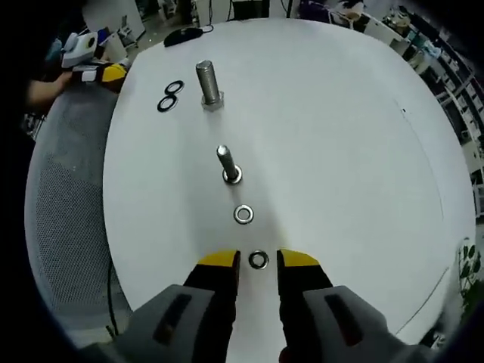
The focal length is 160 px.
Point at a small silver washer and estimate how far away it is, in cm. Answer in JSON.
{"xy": [243, 221], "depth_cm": 15.1}
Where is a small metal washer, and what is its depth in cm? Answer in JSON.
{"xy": [258, 252], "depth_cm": 14.2}
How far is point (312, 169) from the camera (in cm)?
16.5
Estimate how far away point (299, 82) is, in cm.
20.6
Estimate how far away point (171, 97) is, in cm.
20.1
